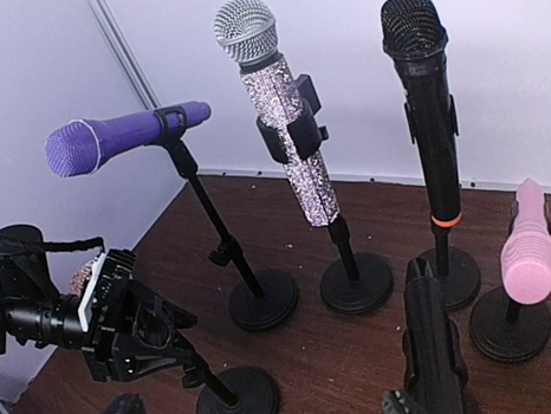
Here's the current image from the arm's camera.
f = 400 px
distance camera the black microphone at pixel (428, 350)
about 23.9cm
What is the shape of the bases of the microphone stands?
The bases are round and flat, like discs.
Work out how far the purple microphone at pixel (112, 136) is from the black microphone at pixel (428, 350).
about 30.0cm
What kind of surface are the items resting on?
They are resting on a dark brown surface with a wood-like appearance.
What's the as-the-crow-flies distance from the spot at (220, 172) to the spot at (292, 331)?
about 52.1cm
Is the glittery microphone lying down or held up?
Held up in a stand
